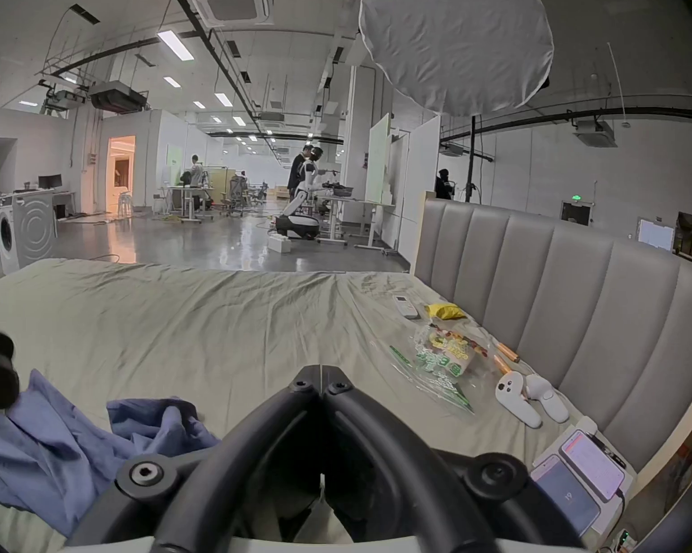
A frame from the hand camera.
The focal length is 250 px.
Of the spot at pixel 334,244 and the spot at pixel 374,365, the one in front from the camera's view is the spot at pixel 374,365.
Of the pair the spot at pixel 185,195 and the spot at pixel 345,254, the one farther out is the spot at pixel 185,195.
The spot at pixel 431,125 sits 242 cm from the camera.
The z-distance from the camera to the spot at pixel 293,320 is 65 cm.
From where the picture was taken, the spot at pixel 513,248 is about 59 cm away.
The real-world distance between the spot at pixel 185,195 and the spot at pixel 334,244 is approximately 403 cm.
